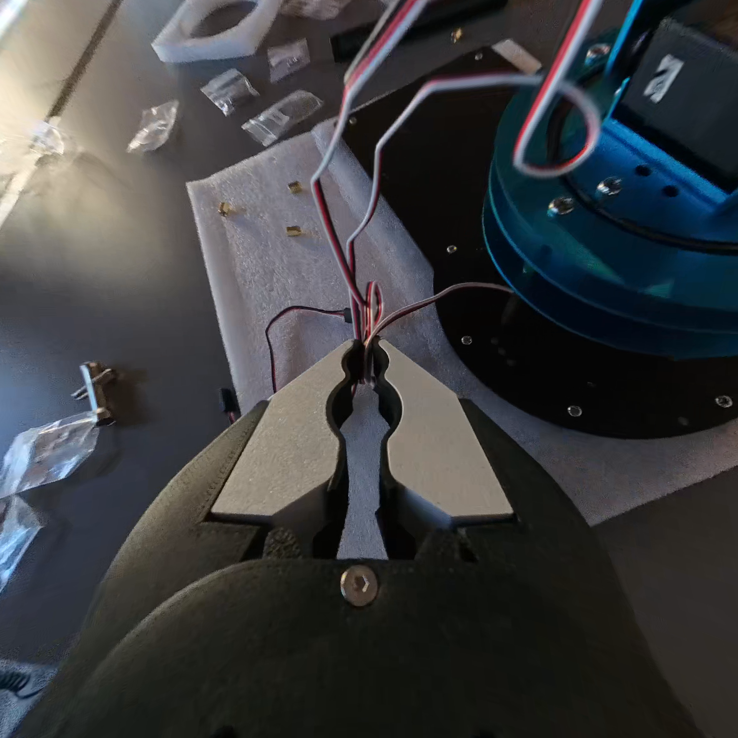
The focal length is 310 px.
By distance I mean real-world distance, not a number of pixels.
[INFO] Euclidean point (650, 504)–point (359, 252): 19.1 centimeters
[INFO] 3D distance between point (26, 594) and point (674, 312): 30.0 centimeters
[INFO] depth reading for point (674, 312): 8.1 centimeters
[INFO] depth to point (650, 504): 12.9 centimeters
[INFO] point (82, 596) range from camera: 15.5 centimeters
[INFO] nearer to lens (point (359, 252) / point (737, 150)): Point (737, 150)
